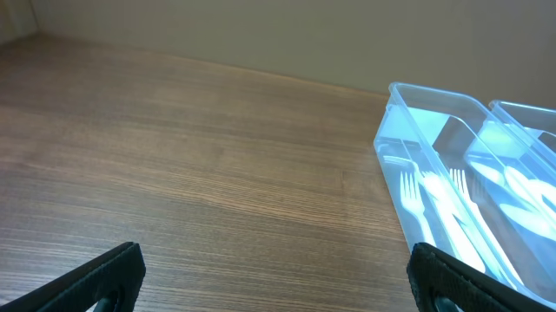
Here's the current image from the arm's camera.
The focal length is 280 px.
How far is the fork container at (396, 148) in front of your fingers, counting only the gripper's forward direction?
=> 265 mm
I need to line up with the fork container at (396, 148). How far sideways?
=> 154 mm to the right
